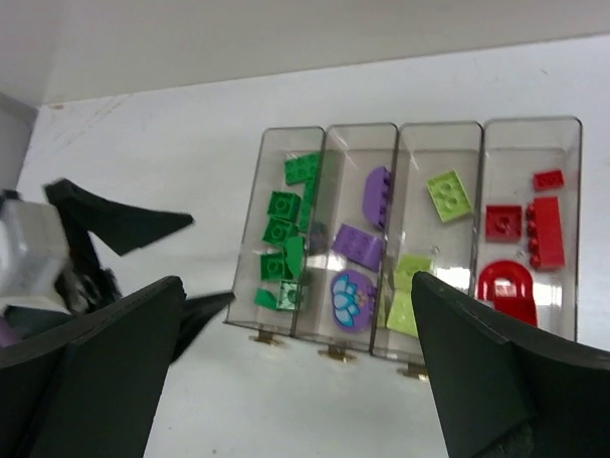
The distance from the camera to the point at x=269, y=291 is 47.0 cm.
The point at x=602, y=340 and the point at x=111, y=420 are 39.3 cm apart.
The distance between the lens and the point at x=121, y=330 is 10.1 cm.
